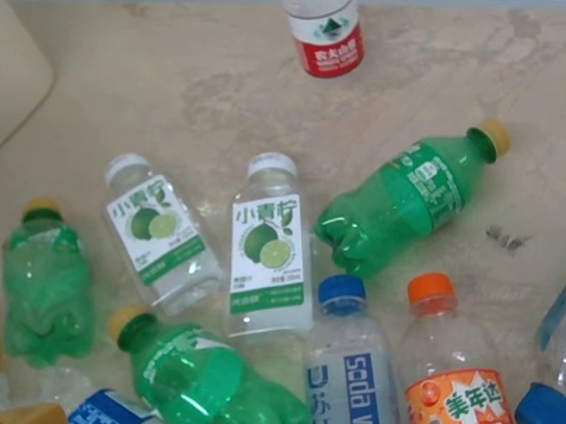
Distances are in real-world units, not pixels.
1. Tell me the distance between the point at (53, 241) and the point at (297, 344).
21.3 cm
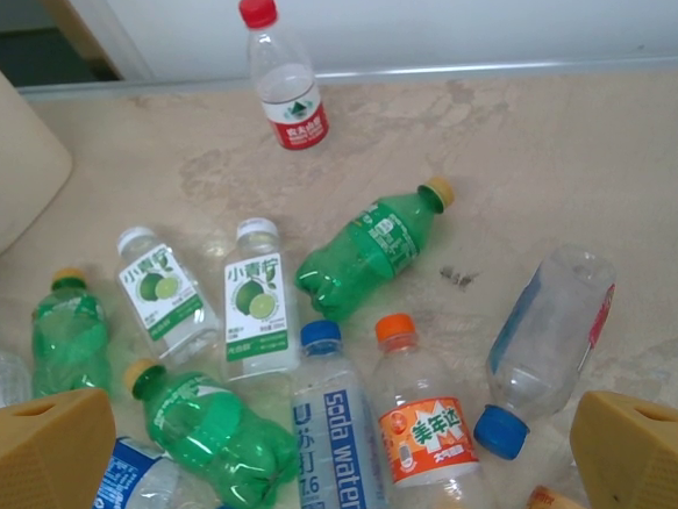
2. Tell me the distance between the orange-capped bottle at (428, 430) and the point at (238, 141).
41.7 cm
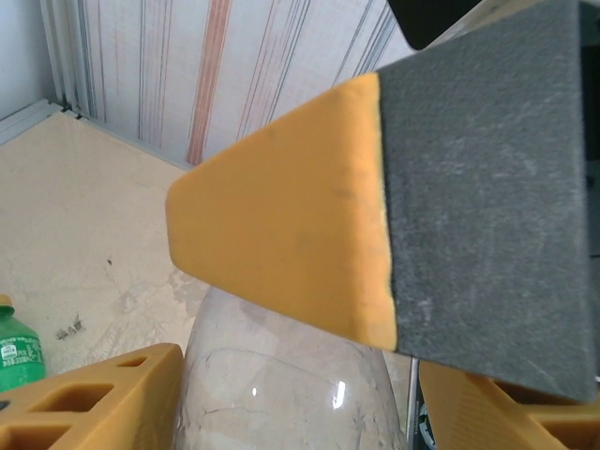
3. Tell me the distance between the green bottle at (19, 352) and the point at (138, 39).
48.0 cm
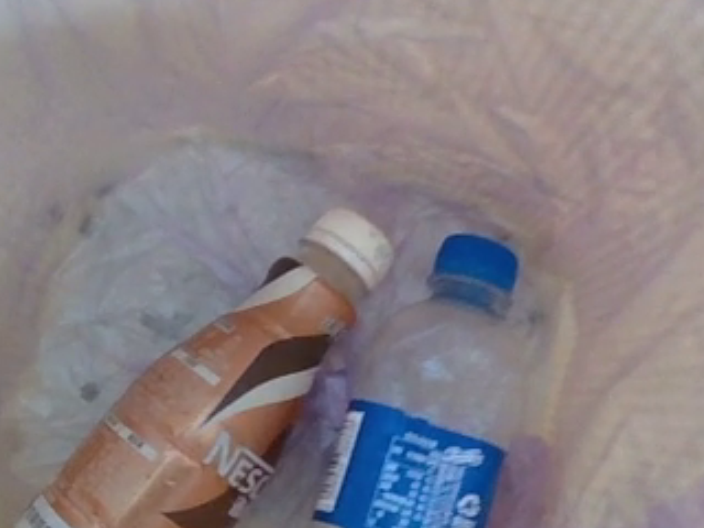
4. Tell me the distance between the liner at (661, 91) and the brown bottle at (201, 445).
17.3 cm
